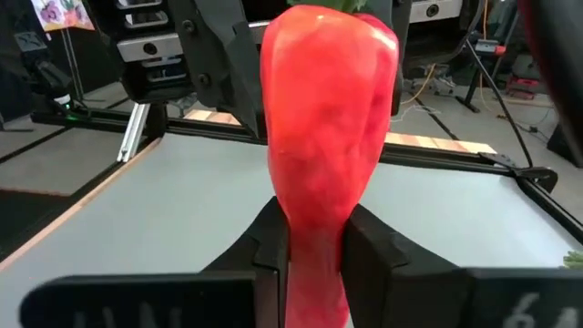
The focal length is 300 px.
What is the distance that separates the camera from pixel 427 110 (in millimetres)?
3630

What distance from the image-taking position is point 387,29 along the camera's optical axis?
3.16 inches

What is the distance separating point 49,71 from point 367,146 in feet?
2.384

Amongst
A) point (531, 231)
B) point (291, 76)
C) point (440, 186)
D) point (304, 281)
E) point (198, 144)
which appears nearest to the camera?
point (291, 76)

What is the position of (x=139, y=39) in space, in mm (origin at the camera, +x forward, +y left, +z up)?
(143, 73, 59)

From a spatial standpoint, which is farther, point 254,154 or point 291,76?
point 254,154

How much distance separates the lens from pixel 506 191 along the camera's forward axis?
1.709 feet

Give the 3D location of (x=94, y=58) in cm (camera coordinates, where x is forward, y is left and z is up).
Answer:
(318.1, 211.6, 111.0)

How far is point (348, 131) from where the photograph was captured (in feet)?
0.257

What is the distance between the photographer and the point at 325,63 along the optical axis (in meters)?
0.072

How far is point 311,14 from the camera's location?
71 millimetres

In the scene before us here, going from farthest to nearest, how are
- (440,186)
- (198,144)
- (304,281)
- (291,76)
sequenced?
1. (198,144)
2. (440,186)
3. (304,281)
4. (291,76)

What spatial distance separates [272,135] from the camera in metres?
0.080

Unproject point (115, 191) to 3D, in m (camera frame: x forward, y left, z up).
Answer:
(0.437, 0.259, -0.045)

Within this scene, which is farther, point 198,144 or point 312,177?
point 198,144

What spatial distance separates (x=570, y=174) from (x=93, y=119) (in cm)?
334.4

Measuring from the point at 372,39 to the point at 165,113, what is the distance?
0.597 m

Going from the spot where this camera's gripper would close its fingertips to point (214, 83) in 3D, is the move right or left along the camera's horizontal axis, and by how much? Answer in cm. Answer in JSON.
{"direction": "left", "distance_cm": 4.5}

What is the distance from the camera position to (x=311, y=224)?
0.087m

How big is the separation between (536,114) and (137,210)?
4.679 meters

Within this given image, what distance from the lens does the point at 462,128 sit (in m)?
3.177

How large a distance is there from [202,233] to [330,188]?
1.070 ft

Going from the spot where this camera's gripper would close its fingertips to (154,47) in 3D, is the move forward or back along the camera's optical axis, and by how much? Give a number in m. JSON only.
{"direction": "forward", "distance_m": 0.037}

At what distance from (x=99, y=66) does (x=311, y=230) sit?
13.044ft

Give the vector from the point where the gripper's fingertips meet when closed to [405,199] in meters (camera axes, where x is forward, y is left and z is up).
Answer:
(0.367, -0.176, -0.044)

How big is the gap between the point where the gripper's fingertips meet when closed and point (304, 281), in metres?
0.026
